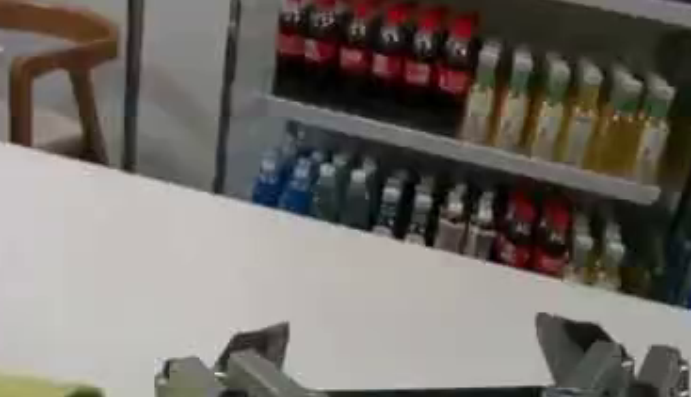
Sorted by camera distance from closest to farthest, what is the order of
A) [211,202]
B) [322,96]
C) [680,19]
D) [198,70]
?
[211,202]
[680,19]
[322,96]
[198,70]

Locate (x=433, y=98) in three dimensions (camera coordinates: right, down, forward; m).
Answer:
(0.193, -0.214, 1.334)

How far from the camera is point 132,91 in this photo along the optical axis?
2.120 m

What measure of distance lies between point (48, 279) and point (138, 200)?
0.163 metres

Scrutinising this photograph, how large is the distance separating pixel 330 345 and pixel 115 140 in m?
1.943

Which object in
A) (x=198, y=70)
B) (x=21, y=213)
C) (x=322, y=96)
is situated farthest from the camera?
(x=198, y=70)

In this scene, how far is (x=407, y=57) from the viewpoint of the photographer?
4.308 feet

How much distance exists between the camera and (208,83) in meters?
2.067

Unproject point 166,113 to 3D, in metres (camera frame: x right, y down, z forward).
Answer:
(-0.590, -0.282, 2.143)

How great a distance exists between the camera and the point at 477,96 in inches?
50.69

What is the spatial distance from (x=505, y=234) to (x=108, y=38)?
1.115 m

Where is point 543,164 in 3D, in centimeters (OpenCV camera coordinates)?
(41.1, -7.0, 126.2)

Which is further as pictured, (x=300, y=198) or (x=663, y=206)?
(x=300, y=198)

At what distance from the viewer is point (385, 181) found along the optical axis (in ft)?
4.906

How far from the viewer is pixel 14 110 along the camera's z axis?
1406 mm

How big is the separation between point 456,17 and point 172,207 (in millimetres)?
968

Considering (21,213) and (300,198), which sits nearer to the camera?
(21,213)

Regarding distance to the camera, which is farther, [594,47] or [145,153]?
[145,153]

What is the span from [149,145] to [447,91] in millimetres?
1260

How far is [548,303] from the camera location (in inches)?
21.77

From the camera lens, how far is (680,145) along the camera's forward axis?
117.3 cm

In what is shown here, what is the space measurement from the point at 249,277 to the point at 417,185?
99.1cm

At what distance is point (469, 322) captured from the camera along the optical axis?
50.6 centimetres
